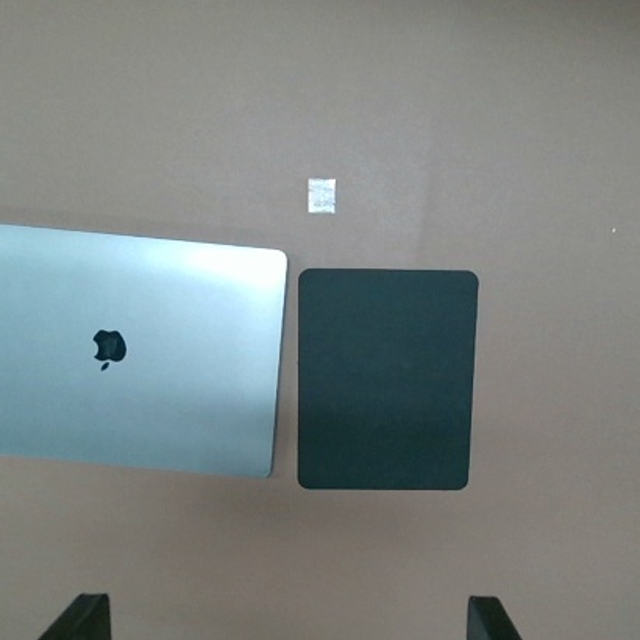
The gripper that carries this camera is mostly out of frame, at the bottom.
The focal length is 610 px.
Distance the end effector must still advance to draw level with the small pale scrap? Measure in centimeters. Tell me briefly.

The small pale scrap: 39.0 cm.

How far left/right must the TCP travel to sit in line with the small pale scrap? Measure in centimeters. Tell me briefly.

0.3 cm to the right, approximately.

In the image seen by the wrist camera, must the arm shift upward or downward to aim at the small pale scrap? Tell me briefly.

The answer is up.

